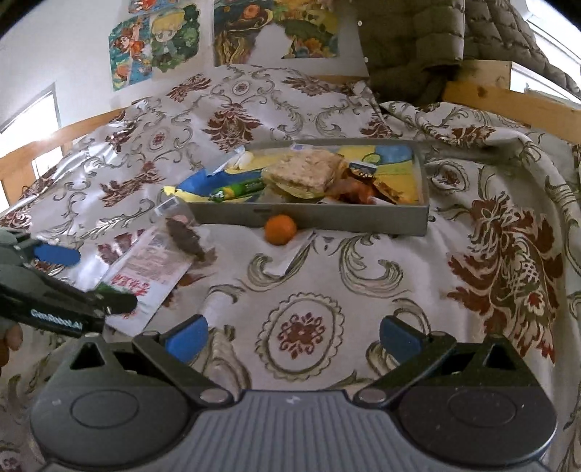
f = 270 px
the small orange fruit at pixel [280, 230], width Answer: 3.6 cm
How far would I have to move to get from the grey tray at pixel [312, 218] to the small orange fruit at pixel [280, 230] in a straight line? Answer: 3.6 cm
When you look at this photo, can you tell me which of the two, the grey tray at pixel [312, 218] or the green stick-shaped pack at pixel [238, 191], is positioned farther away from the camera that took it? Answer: the green stick-shaped pack
